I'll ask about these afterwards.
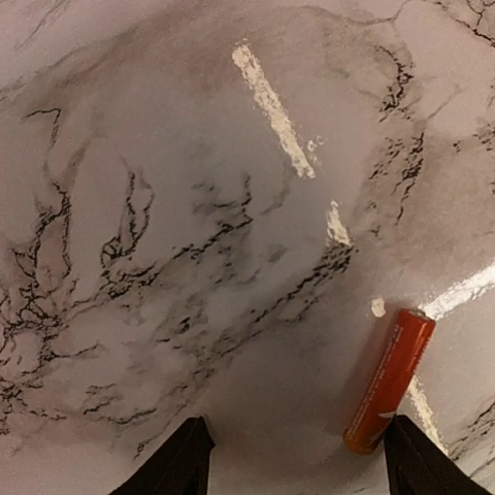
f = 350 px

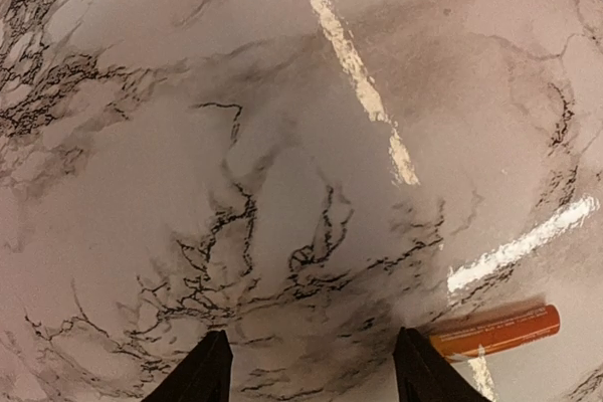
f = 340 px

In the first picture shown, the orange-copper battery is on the right.
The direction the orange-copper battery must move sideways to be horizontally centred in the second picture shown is left.
